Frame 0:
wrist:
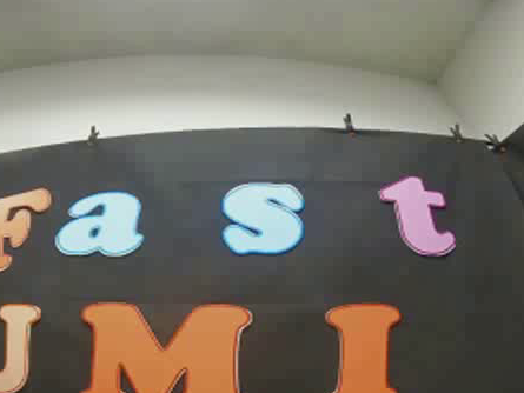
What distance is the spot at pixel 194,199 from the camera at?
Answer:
~855mm.
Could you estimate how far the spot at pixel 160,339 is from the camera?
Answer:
~658mm.
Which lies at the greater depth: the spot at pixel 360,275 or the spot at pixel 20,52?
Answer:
The spot at pixel 20,52.
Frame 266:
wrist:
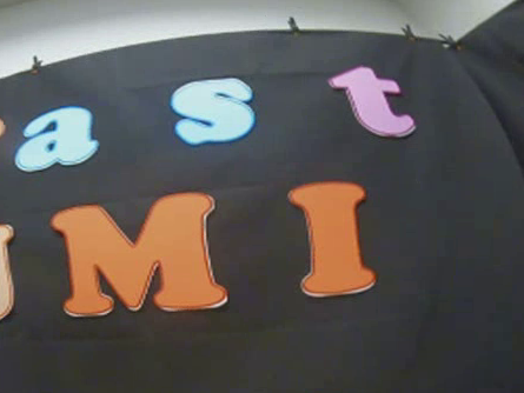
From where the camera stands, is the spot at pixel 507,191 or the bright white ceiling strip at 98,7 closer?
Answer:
The spot at pixel 507,191.
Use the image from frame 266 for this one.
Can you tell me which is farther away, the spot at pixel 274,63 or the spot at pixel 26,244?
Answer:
The spot at pixel 274,63.
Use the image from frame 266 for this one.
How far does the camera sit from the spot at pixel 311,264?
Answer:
~728mm.
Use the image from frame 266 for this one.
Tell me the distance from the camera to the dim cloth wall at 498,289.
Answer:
~732mm.
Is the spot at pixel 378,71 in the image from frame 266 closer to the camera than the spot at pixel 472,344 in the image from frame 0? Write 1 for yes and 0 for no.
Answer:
0
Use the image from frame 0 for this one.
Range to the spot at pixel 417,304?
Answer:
~738mm.
